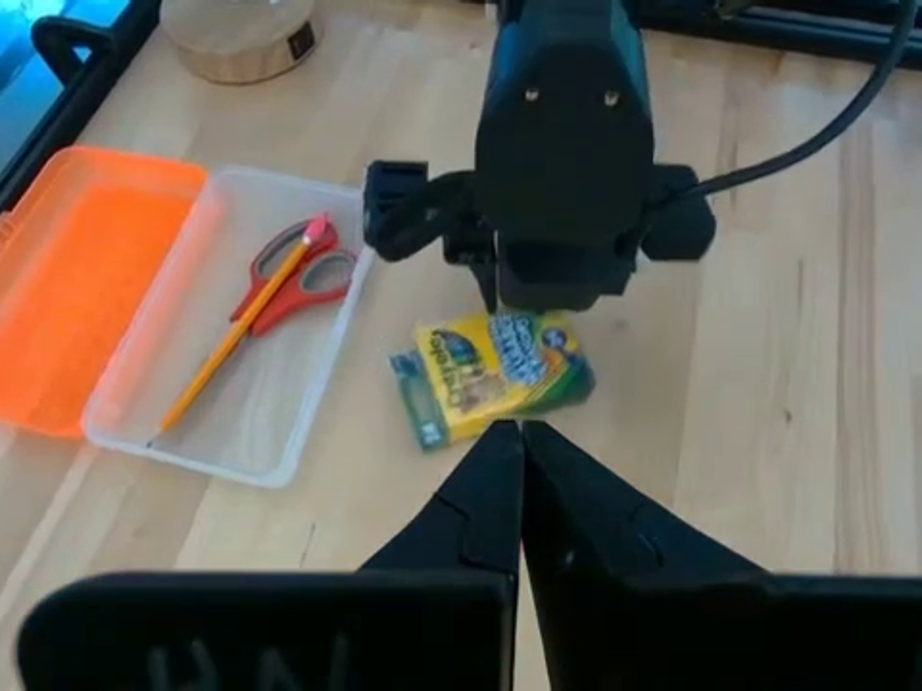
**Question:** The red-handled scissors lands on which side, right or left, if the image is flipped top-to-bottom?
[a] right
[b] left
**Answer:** b

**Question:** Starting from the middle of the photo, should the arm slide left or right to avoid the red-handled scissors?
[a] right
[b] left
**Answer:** a

